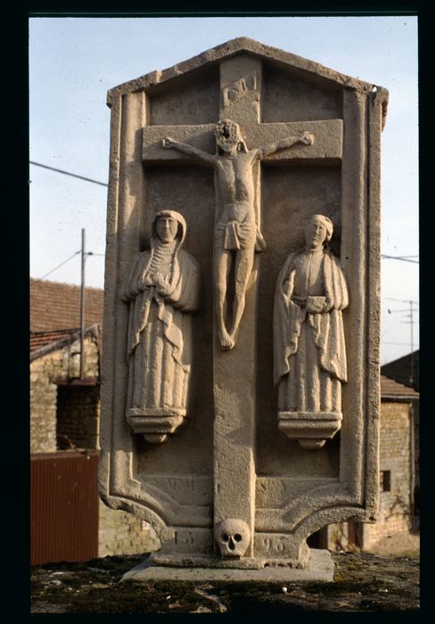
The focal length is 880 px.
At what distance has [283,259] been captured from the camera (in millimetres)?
7141

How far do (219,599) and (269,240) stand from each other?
9.22 feet

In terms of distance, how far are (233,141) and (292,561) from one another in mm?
3343

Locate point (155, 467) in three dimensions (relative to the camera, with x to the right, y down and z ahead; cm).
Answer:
(-50, 126, 715)

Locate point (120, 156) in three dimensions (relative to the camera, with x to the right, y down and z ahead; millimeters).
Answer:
(-810, -1303, 7402)

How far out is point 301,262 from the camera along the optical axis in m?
6.91

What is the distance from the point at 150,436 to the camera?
704cm

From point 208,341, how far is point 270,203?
4.07ft

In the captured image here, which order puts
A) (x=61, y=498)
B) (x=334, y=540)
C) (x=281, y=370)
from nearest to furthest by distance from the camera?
(x=281, y=370), (x=61, y=498), (x=334, y=540)

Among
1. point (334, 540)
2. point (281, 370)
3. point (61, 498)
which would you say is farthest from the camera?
point (334, 540)

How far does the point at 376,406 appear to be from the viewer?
6.81 metres

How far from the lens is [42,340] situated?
1820 cm

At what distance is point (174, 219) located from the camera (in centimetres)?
709

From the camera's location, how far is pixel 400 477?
868 inches

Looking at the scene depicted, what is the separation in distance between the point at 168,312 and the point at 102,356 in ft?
2.20

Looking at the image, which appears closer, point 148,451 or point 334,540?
point 148,451

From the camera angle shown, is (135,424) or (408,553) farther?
(408,553)

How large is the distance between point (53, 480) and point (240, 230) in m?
9.54

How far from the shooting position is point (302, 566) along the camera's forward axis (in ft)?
22.2

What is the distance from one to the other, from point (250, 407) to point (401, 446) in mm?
15941

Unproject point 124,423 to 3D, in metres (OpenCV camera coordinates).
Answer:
(-0.75, 0.90, 7.09)

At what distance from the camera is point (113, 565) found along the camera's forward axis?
7.69 m

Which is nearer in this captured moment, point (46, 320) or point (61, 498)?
point (61, 498)
